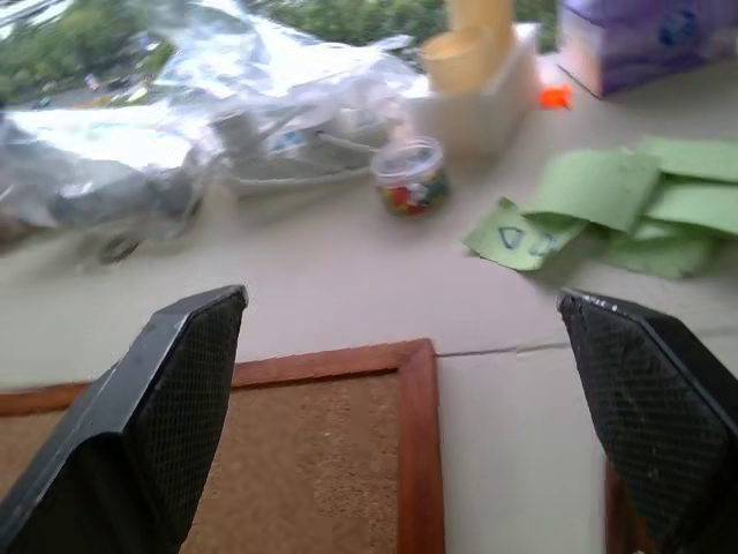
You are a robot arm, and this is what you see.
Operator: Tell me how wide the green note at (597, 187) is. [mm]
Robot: Probably around 64 mm.
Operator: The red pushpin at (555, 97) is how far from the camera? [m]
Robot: Close to 0.405 m.
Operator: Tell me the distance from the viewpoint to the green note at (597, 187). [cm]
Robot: I'd say 26.7 cm.
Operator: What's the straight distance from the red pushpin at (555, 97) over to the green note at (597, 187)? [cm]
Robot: It's about 17.9 cm.
